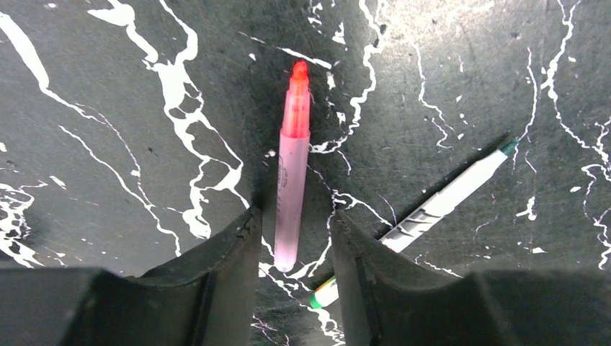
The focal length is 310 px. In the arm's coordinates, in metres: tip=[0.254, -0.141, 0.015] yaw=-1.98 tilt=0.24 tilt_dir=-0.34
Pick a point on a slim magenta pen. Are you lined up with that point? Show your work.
Slim magenta pen: at (295, 122)
Spot straight below the gripper: (294, 213)
Gap right in the picture ~ 0.001 m
Gap up in the picture ~ 0.053 m
Picture right, in the arm's axes = (cos(yaw), sin(yaw)) = (cos(-1.98), sin(-1.98)) = (-0.398, -0.917)
Picture up, in the arm's axes = (-sin(yaw), cos(yaw)) = (0.917, -0.398)
Move = gap right * picture right + gap up * picture up = 0.001 * (-0.398, -0.917) + 0.053 * (0.917, -0.398) = (0.048, -0.022) m
New position = tip + move = (0.254, -0.141) + (0.048, -0.022) = (0.302, -0.163) m
Length of the move = sqrt(0.048**2 + (-0.022)**2) = 0.053 m
Lined up (within 0.02 m)? 0.053 >= 0.02, so no
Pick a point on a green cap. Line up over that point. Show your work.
Green cap: at (315, 304)
Spot straight below the gripper: (294, 213)
Gap right in the picture ~ 0.012 m
Gap up in the picture ~ -0.066 m
Picture right, in the arm's axes = (cos(yaw), sin(yaw)) = (cos(-1.98), sin(-1.98)) = (-0.398, -0.917)
Picture up, in the arm's axes = (-sin(yaw), cos(yaw)) = (0.917, -0.398)
Move = gap right * picture right + gap up * picture up = 0.012 * (-0.398, -0.917) + (-0.066) * (0.917, -0.398) = (-0.065, 0.015) m
New position = tip + move = (0.254, -0.141) + (-0.065, 0.015) = (0.189, -0.126) m
Length of the move = sqrt((-0.065)**2 + 0.015**2) = 0.067 m
Lined up before moving (within 0.02 m)? 0.067 >= 0.02, so no
